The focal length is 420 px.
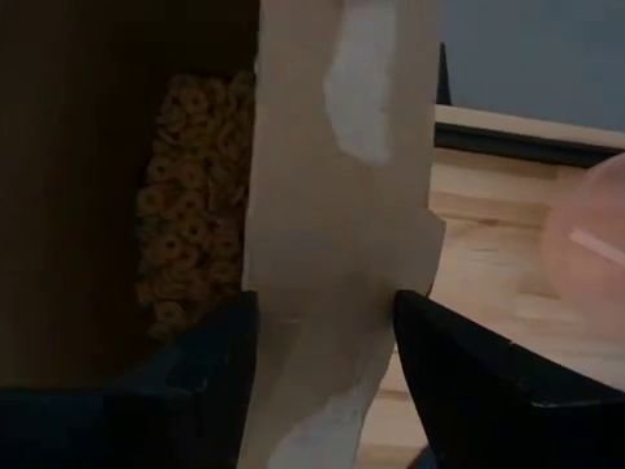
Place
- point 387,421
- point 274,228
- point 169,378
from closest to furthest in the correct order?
1. point 169,378
2. point 274,228
3. point 387,421

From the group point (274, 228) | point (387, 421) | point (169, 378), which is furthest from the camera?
point (387, 421)

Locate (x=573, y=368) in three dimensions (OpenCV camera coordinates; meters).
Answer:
(0.263, 0.135, 0.432)

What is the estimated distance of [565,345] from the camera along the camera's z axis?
430mm

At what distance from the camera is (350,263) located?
112 millimetres

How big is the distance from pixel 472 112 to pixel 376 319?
1.145ft

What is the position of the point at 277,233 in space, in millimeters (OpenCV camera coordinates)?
(-9, 0, 107)

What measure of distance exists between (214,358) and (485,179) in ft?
1.326

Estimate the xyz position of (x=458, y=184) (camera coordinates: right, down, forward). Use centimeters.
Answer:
(14.2, -4.9, 41.6)

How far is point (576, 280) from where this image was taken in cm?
43.2

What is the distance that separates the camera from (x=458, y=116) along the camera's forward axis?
402 mm

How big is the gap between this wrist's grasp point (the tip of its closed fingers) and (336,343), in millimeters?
10

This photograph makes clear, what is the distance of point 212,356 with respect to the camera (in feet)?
0.227

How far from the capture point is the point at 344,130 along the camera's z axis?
0.111 meters

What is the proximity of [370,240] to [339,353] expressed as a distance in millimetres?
32

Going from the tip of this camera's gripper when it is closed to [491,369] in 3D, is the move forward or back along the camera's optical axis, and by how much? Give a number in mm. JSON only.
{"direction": "back", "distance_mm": 43}

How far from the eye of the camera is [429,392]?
8.6 cm

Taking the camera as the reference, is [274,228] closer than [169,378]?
No

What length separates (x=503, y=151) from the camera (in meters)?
0.416

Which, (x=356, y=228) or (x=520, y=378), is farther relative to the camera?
(x=356, y=228)

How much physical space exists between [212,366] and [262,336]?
41 mm

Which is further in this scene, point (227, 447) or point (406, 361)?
point (406, 361)

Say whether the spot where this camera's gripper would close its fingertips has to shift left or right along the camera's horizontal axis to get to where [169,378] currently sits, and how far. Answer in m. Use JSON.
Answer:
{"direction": "left", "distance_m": 0.026}

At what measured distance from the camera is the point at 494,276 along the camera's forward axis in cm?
42.2

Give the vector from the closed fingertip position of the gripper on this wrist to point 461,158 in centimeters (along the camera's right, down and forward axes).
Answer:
(13.9, -9.4, 30.7)

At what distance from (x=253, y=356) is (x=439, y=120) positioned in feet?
1.166

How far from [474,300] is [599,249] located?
140 millimetres
